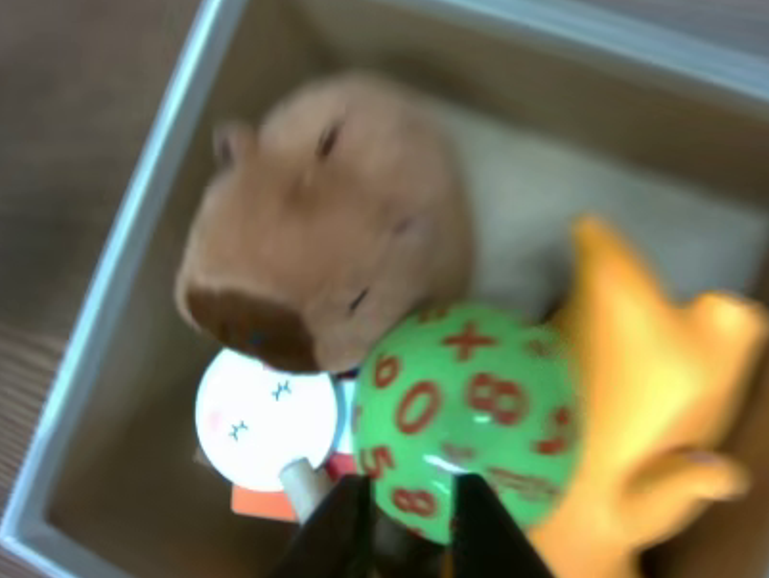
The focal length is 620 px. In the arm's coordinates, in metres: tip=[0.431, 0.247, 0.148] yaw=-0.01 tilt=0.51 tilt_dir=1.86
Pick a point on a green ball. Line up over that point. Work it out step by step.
Green ball: at (468, 409)
Where the gripper would land: (436, 446)
Offset right in the picture ≈ 0.007 m
Offset up in the picture ≈ 0.009 m
Picture right, in the arm's axes = (cos(yaw), sin(yaw)) = (cos(-0.01), sin(-0.01)) = (1.000, -0.010)
Picture up, in the arm's axes = (-sin(yaw), cos(yaw)) = (0.010, 1.000)
Move = offset right * picture right + offset up * picture up = 0.007 * (1.000, -0.010) + 0.009 * (0.010, 1.000) = (0.007, 0.009) m
New position = tip + move = (0.431, 0.247) + (0.007, 0.009) = (0.438, 0.256) m
Distance to move = sqrt(0.007^2 + 0.009^2) = 0.011 m
Lined up already (within 0.02 m)? 0.011 < 0.02, so yes
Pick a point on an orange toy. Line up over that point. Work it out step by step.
Orange toy: at (664, 356)
Where the gripper would land: (436, 446)
Offset right in the picture ≈ 0.062 m
Offset up in the picture ≈ 0.020 m
Picture right, in the arm's axes = (cos(yaw), sin(yaw)) = (cos(-0.01), sin(-0.01)) = (1.000, -0.010)
Picture up, in the arm's axes = (-sin(yaw), cos(yaw)) = (0.010, 1.000)
Move = offset right * picture right + offset up * picture up = 0.062 * (1.000, -0.010) + 0.020 * (0.010, 1.000) = (0.062, 0.019) m
New position = tip + move = (0.431, 0.247) + (0.062, 0.019) = (0.493, 0.266) m
Distance to move = sqrt(0.062^2 + 0.019^2) = 0.065 m
Lined up already (within 0.02 m)? 0.065 >= 0.02, so no
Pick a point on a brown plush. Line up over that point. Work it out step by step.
Brown plush: at (332, 239)
Where the gripper would land: (436, 446)
Offset right in the picture ≈ -0.027 m
Offset up in the picture ≈ 0.050 m
Picture right, in the arm's axes = (cos(yaw), sin(yaw)) = (cos(-0.01), sin(-0.01)) = (1.000, -0.010)
Picture up, in the arm's axes = (-sin(yaw), cos(yaw)) = (0.010, 1.000)
Move = offset right * picture right + offset up * picture up = -0.027 * (1.000, -0.010) + 0.050 * (0.010, 1.000) = (-0.026, 0.050) m
New position = tip + move = (0.431, 0.247) + (-0.026, 0.050) = (0.405, 0.297) m
Distance to move = sqrt((-0.026)^2 + 0.050^2) = 0.056 m
Lined up already (within 0.02 m)? 0.056 >= 0.02, so no
